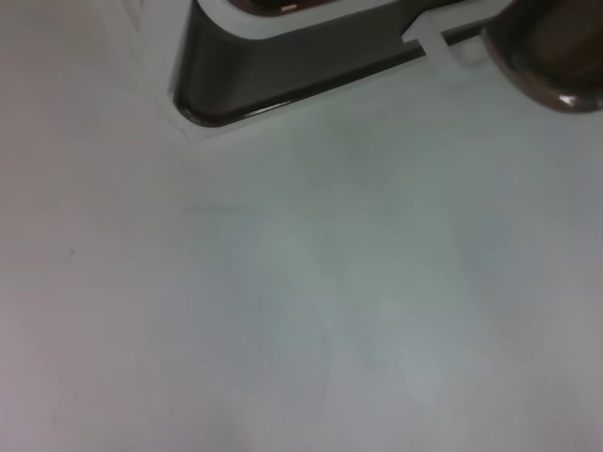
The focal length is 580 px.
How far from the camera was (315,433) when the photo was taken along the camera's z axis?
280mm

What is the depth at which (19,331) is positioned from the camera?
25.5cm

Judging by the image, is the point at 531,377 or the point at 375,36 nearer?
the point at 375,36

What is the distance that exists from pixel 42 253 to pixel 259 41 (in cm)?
13.8

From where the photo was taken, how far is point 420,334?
29.7 cm

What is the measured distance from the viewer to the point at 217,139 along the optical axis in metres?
0.28

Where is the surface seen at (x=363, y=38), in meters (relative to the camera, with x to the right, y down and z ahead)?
(0.027, -0.083, 0.247)

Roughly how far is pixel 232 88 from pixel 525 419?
22.5cm

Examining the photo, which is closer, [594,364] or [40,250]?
[40,250]

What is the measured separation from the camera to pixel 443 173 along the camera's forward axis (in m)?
0.31

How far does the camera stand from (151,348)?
267mm

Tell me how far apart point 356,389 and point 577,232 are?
0.16 m

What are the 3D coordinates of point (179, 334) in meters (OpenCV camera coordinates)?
(-0.057, 0.048, 0.270)

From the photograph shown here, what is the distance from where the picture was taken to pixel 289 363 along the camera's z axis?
28.1cm

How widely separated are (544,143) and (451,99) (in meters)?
0.06

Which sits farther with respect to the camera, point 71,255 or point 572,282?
point 572,282

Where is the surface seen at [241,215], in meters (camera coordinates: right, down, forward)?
(-0.029, -0.009, 0.282)

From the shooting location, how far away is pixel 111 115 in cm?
27.2

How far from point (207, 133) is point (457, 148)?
0.439 feet

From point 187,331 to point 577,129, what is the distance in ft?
0.81

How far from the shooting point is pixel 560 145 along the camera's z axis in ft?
1.09
